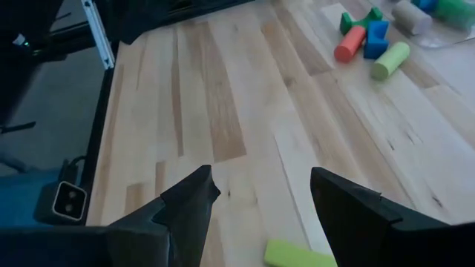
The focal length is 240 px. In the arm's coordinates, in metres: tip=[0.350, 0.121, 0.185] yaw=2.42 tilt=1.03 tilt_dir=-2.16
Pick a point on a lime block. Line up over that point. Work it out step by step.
Lime block: at (291, 254)
Going straight down, the gripper lands at: (288, 254)
Gap right in the picture ~ 0.003 m
Gap up in the picture ~ 0.000 m
Picture right, in the arm's axes = (cos(yaw), sin(yaw)) = (cos(2.42), sin(2.42)) = (-0.751, 0.661)
Picture up, in the arm's axes = (-sin(yaw), cos(yaw)) = (-0.661, -0.751)
Move = gap right * picture right + gap up * picture up = 0.003 * (-0.751, 0.661) + 0.000 * (-0.661, -0.751) = (-0.002, 0.002) m
Goal = tip + move = (0.350, 0.121) + (-0.002, 0.002) = (0.348, 0.123) m
Distance to move = sqrt((-0.002)**2 + 0.002**2) = 0.003 m
Lined up before moving (within 0.02 m)? 0.003 < 0.02, so yes
